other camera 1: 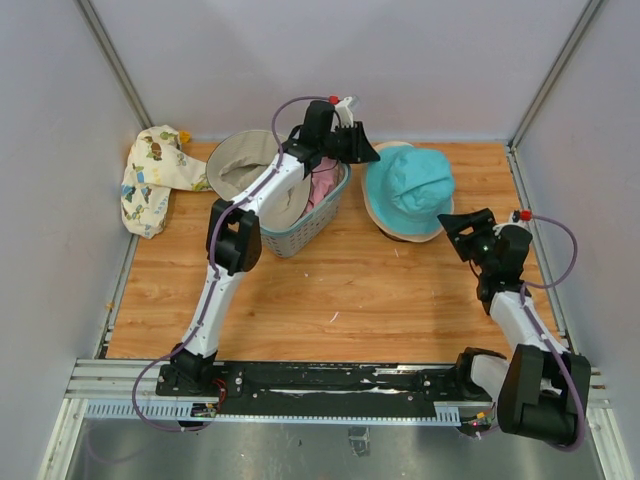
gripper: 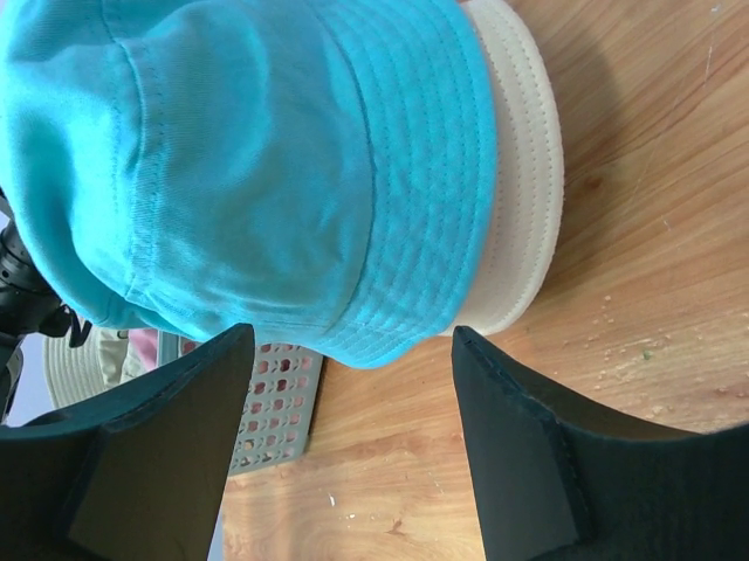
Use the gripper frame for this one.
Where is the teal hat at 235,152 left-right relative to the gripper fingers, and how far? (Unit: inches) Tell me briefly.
Should be 1.5 inches left.

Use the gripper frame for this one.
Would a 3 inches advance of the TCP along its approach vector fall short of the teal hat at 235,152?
No

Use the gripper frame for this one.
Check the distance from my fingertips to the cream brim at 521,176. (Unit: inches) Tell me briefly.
It's 3.8 inches.

